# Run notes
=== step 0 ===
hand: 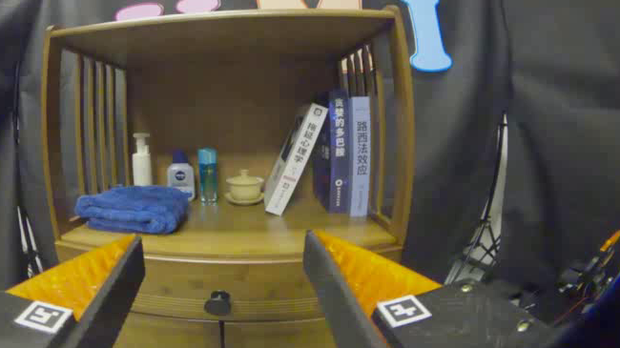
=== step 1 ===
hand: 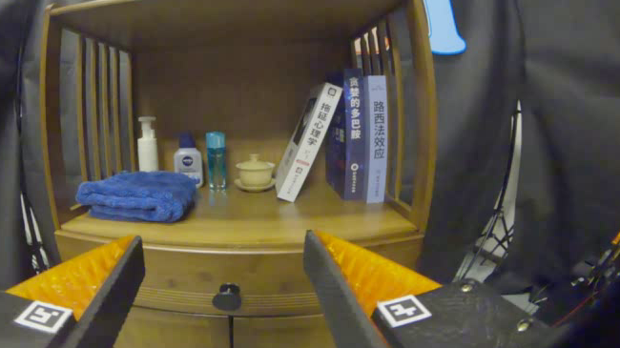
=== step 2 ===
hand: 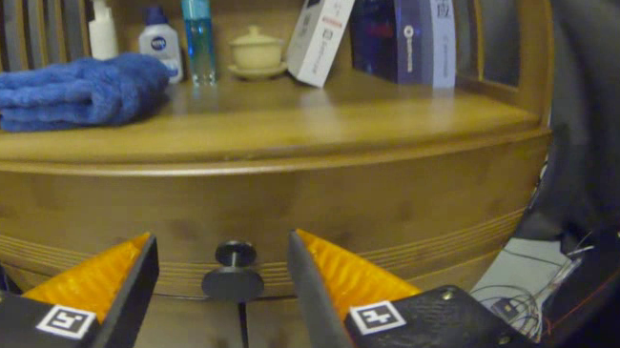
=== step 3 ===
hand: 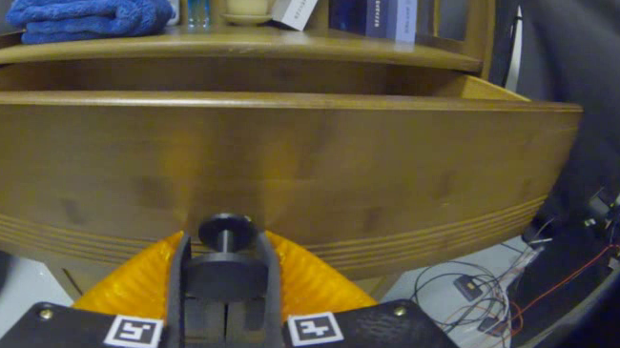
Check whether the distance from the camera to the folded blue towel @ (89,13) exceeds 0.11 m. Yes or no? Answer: Yes.
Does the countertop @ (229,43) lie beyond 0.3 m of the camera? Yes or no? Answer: No.
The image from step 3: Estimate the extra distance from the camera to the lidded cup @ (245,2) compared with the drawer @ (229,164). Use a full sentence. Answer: Along the optical axis, the lidded cup @ (245,2) is offset behind the drawer @ (229,164) by 0.266 m.
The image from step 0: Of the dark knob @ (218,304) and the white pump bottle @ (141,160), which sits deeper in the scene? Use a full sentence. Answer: Of the dark knob @ (218,304) and the white pump bottle @ (141,160), the more remote from the camera is the white pump bottle.
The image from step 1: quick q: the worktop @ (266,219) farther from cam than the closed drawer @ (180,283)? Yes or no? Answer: Yes.
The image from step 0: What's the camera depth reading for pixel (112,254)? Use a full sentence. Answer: The camera sees pixel (112,254) at a depth of 0.111 m.
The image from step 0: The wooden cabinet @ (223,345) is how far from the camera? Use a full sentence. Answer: The depth of the wooden cabinet @ (223,345) is 0.451 m.
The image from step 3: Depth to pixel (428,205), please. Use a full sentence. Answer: The depth of pixel (428,205) is 0.172 m.
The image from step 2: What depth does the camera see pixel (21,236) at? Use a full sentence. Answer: Looking through the camera, pixel (21,236) is about 0.177 m away.
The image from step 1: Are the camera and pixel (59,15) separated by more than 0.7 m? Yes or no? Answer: No.
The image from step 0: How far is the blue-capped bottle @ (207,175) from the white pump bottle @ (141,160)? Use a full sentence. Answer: From the blue-capped bottle @ (207,175) to the white pump bottle @ (141,160) it is 0.160 m.
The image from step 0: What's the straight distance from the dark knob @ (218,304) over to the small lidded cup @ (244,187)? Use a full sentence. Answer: The estimated distance from the small lidded cup @ (244,187) to the dark knob @ (218,304) is 0.328 m.
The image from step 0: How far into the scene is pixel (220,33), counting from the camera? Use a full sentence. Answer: From where the picture was taken, pixel (220,33) is about 0.436 m away.
